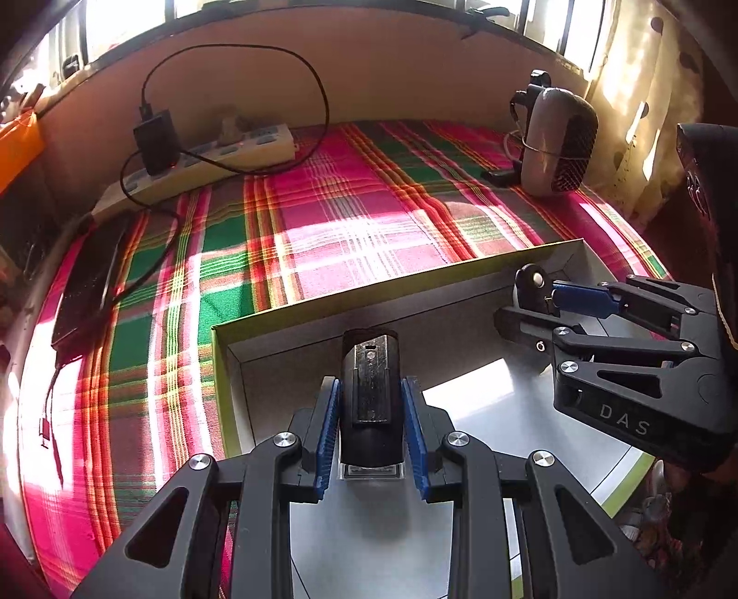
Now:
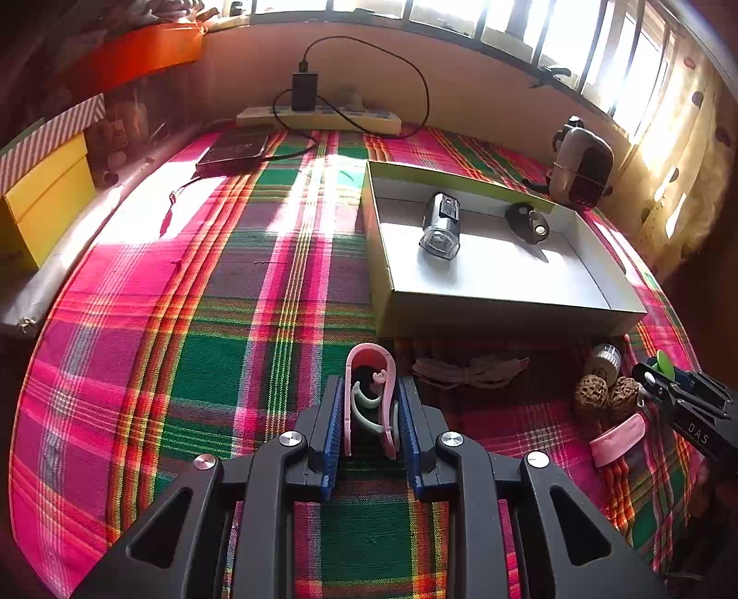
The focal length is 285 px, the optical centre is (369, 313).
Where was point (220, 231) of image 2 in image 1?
[103, 483]
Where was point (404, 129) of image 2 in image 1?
[302, 143]
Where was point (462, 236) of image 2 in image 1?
hidden
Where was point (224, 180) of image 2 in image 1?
[80, 367]
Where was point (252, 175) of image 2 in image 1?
[104, 348]
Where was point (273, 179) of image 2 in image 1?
[125, 351]
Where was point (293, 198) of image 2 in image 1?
[151, 399]
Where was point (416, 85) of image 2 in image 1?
[307, 74]
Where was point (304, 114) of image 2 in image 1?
[163, 177]
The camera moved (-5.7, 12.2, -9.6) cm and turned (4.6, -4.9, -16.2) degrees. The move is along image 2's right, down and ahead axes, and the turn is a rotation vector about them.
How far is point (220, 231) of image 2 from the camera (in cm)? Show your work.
Match in image 1: (103, 483)
Lens distortion: too large to triangulate
Depth by eye ≈ 18.7 cm
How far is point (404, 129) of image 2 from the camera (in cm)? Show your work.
Match in image 1: (302, 143)
Lens distortion: too large to triangulate
Depth by eye ≈ 42.3 cm
